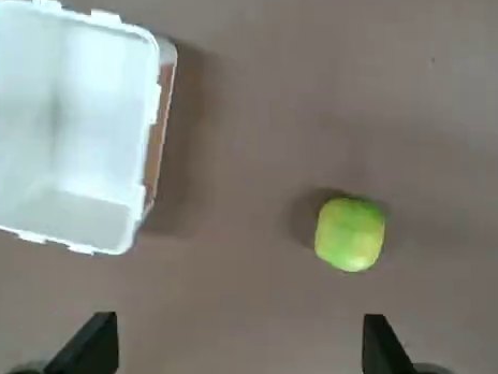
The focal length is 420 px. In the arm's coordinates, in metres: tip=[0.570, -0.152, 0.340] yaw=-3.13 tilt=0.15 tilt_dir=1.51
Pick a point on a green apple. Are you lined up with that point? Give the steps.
Green apple: at (349, 232)
Spot straight below the gripper: (265, 146)
Error right in the image ≈ 0.089 m
Error up in the image ≈ -0.080 m
Image right, in the arm's axes = (cos(yaw), sin(yaw)) = (cos(-3.13), sin(-3.13)) = (-1.000, -0.012)
Image up, in the arm's axes = (-sin(yaw), cos(yaw)) = (0.012, -1.000)
Move = error right × image right + error up × image up = 0.089 × (-1.000, -0.012) + (-0.080) × (0.012, -1.000) = (-0.090, 0.079) m
Goal = tip + move = (0.570, -0.152) + (-0.090, 0.079) = (0.480, -0.073) m
Length of the move = √((-0.090)² + 0.079²) = 0.120 m
Lined up (within 0.02 m)? 0.120 ≥ 0.02, so no
